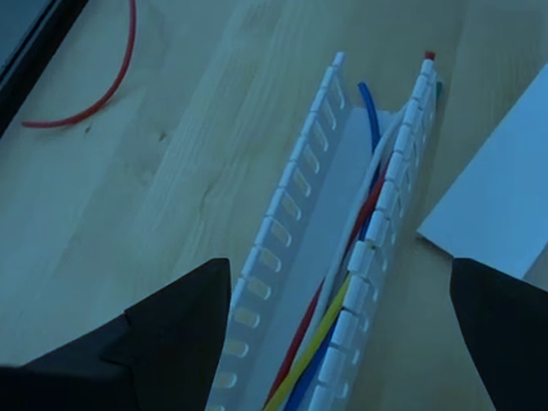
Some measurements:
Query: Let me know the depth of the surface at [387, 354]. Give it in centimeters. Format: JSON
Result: {"value_cm": 19.5}
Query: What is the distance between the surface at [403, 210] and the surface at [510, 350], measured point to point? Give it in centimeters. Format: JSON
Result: {"value_cm": 13.7}
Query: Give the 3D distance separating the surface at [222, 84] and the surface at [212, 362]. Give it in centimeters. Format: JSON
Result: {"value_cm": 24.8}
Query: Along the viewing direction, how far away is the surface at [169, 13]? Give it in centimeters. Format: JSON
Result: {"value_cm": 36.9}
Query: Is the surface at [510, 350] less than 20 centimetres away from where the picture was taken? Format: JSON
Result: {"value": true}
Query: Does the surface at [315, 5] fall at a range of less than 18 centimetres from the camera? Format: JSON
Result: {"value": false}
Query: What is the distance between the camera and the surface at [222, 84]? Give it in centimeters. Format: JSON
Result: {"value_cm": 30.9}
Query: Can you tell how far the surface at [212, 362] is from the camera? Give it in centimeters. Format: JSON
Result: {"value_cm": 9.3}
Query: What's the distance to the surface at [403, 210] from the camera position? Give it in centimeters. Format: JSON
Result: {"value_cm": 21.2}
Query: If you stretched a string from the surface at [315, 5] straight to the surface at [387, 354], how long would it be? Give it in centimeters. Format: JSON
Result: {"value_cm": 24.5}
